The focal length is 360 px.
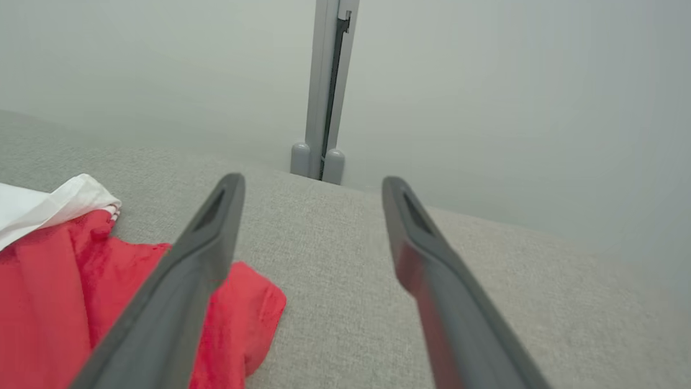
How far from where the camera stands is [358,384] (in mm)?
239

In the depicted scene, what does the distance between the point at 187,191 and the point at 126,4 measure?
47.6 centimetres

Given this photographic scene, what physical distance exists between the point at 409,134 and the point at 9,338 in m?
0.58

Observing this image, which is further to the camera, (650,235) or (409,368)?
(650,235)

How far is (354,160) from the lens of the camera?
69.8cm

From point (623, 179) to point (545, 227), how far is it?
0.492 ft

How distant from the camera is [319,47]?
0.57 meters

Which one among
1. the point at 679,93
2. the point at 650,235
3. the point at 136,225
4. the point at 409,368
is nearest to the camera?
the point at 409,368

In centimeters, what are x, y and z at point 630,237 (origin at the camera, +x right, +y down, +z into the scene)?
(51.3, 7.6, 66.4)

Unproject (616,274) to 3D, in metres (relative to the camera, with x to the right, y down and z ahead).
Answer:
(0.273, 0.081, 0.374)

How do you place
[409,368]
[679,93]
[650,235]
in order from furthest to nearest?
[650,235]
[679,93]
[409,368]

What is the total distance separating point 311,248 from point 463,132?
0.40 metres

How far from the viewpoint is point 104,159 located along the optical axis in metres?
0.39

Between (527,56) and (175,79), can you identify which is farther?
(175,79)

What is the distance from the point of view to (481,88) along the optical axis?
22.16 inches

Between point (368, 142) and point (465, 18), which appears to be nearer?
point (465, 18)

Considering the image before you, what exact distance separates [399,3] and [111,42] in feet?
1.85

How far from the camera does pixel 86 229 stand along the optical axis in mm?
263

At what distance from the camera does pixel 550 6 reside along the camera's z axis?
47.6 centimetres

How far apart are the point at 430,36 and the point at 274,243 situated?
0.41 meters

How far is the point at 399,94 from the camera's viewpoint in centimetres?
59.7

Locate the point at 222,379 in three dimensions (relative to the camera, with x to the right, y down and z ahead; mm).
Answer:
(-71, 105, 202)

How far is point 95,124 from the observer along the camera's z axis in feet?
2.54
